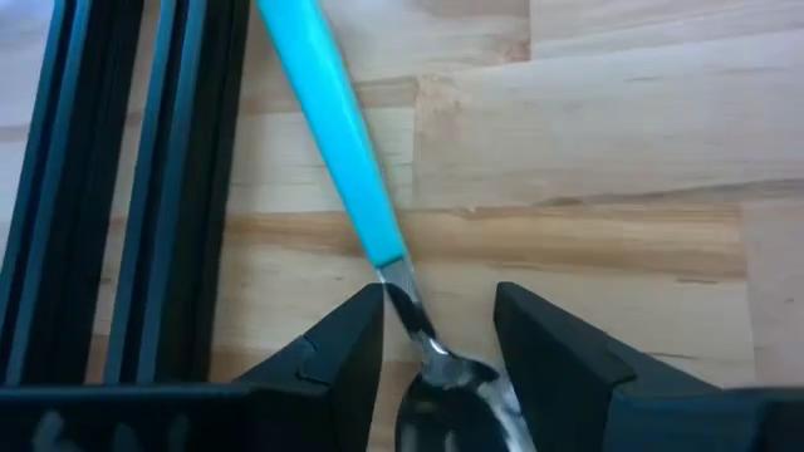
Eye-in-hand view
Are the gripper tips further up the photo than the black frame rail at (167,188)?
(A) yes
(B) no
B
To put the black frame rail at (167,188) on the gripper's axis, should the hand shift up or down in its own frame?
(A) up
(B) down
A
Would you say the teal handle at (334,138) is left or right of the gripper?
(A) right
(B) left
B
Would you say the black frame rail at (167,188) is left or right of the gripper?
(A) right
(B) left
B
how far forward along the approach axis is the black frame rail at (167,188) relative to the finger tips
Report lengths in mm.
15mm
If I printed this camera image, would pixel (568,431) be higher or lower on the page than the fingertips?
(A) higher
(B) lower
B
